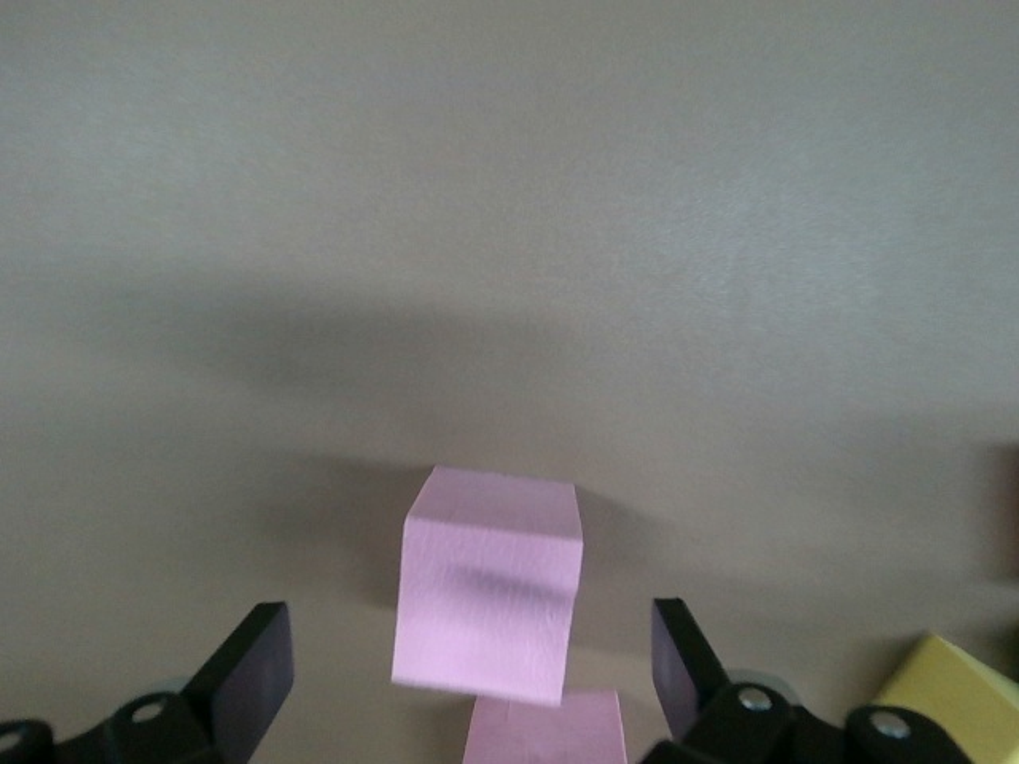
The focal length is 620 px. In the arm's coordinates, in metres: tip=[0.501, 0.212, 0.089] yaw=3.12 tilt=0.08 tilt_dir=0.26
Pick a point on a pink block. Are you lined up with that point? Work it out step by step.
Pink block: pixel (494, 545)
Spot straight below the gripper: (485, 560)
Gap right in the picture ≈ 0.003 m
Gap up in the picture ≈ 0.005 m
Picture right, in the arm's axes = (cos(yaw), sin(yaw)) = (cos(3.12), sin(3.12)) = (-1.000, 0.022)
Picture up, in the arm's axes = (-sin(yaw), cos(yaw)) = (-0.022, -1.000)
Move = gap right × picture right + gap up × picture up = 0.003 × (-1.000, 0.022) + 0.005 × (-0.022, -1.000) = (-0.003, -0.005) m
Target = tip + move = (0.501, 0.212) + (-0.003, -0.005) = (0.498, 0.207) m
Length of the move = √((-0.003)² + (-0.005)²) = 0.006 m
Lined up (within 0.02 m)? 0.006 < 0.02, so yes
